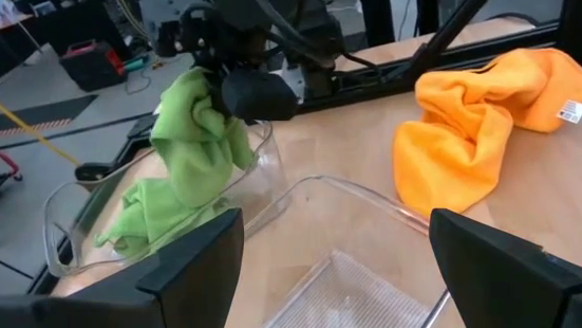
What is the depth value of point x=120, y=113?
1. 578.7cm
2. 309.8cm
2
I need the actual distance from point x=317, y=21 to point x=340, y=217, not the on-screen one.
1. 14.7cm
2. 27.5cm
2
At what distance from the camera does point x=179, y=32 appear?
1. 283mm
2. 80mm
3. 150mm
1
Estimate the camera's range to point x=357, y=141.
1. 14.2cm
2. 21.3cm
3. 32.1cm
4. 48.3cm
4
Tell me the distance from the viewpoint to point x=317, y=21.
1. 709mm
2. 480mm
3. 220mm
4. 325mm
2
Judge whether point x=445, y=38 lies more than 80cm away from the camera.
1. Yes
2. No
2
